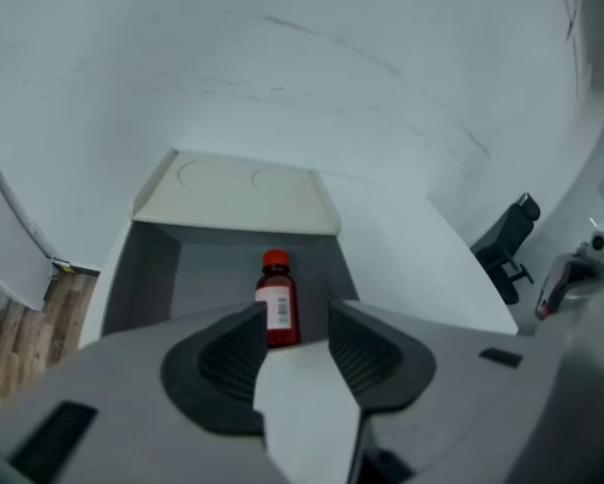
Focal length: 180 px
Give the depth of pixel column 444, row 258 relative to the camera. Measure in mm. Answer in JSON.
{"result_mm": 394}

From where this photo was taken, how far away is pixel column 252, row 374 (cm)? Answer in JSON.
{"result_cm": 9.2}

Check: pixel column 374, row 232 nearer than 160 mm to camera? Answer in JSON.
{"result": false}

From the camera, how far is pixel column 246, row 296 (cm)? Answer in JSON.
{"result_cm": 21.4}

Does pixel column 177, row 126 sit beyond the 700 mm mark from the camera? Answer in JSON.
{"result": false}

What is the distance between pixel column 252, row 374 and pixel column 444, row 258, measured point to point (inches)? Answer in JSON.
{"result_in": 19.2}

